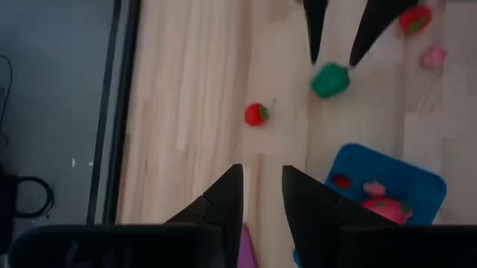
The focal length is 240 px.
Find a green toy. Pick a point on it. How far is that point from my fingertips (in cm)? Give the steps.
Where the fingertips would meet: pixel (262, 178), depth ≈ 11.0 cm
Green toy: pixel (330, 83), depth ≈ 36.5 cm
Ahead = object depth - fingertip depth = 36.5 - 11.0 = 25.5 cm
Right of the fingertips ≈ 12.7 cm
Down from the fingertips ≈ -10.0 cm
Straight-line distance = √(ahead² + right² + down²) = √(25.5² + 12.7² + (-10.0)²) = 30.2 cm
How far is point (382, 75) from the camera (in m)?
0.375
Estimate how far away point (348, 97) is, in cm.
38.9
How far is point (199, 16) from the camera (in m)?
0.504
